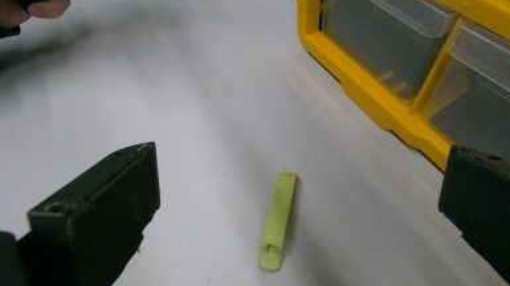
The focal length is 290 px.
1. Jaw opening for the strip in inches?
0.5
2. real length of the strip in inches?
2.6
3. Depth to the strip, please. Answer in inches.
7.5
